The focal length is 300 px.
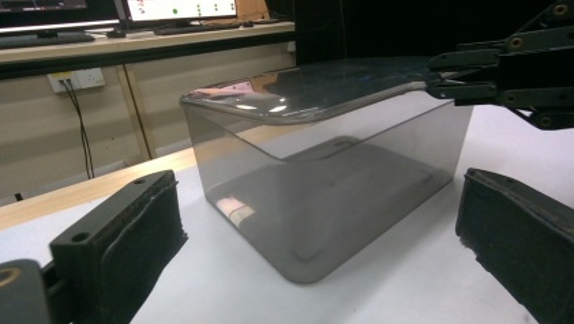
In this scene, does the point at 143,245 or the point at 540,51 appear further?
the point at 540,51

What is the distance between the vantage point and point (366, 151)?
0.181m

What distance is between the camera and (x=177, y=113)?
146.6 cm

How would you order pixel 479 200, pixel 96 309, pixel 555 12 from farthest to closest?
pixel 555 12
pixel 479 200
pixel 96 309

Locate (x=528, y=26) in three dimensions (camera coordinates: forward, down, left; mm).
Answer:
(168, -78, -138)

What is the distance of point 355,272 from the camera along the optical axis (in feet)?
0.689

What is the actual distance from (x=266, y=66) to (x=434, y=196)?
5.072ft

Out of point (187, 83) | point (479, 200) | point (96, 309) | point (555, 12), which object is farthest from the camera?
point (187, 83)

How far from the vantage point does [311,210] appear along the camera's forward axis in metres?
0.173

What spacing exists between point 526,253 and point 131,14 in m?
1.771

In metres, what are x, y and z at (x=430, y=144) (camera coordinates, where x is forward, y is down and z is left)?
(0.236, -0.014, -0.115)

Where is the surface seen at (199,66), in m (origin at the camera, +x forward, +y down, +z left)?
(1.451, -0.472, 0.428)

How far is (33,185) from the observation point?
116.2 centimetres

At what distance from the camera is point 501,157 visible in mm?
348

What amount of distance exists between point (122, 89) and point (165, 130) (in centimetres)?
27.4

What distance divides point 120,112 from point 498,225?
144.8cm

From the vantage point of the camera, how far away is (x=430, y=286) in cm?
19.7

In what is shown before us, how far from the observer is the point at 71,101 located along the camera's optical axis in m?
1.137

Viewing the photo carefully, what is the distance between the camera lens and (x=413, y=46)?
1.230 meters

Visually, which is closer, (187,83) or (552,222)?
(552,222)

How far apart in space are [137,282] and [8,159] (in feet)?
4.649

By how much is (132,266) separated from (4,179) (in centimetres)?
144.5

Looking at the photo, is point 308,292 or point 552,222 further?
point 308,292
